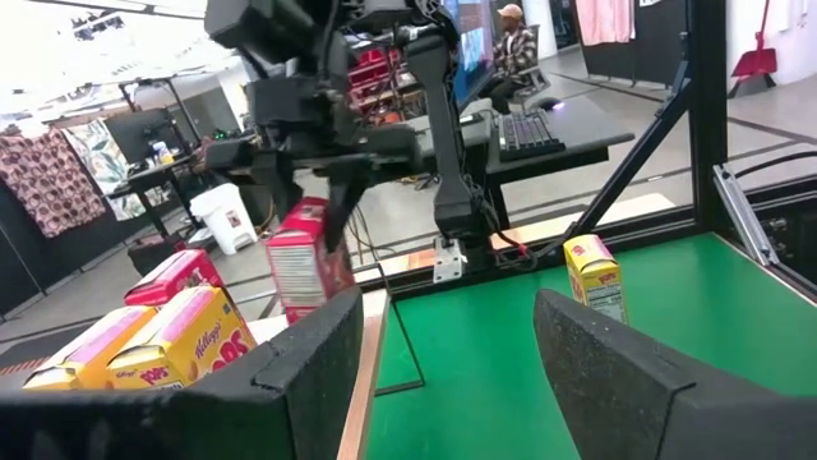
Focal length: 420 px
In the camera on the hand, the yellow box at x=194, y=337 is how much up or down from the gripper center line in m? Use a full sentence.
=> In the tool frame, the up-or-down offset from the tool line to the yellow box at x=194, y=337 is 0.09 meters down.
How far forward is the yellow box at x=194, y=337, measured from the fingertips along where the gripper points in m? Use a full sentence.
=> Counting only the direction the gripper points, the yellow box at x=194, y=337 is ahead of the jaw tips by 0.12 meters.
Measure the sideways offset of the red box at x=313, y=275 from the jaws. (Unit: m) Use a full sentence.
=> The side offset from the fingertips to the red box at x=313, y=275 works out to 0.09 meters to the left.
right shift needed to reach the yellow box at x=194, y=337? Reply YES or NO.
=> NO.
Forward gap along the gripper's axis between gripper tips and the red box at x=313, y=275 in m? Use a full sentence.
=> The forward distance from the fingertips along the gripper's pointing direction to the red box at x=313, y=275 is 0.20 meters.
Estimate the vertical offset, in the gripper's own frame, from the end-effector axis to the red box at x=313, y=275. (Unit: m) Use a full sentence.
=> In the gripper's own frame, the vertical correction needed to align with the red box at x=313, y=275 is 0.09 meters down.
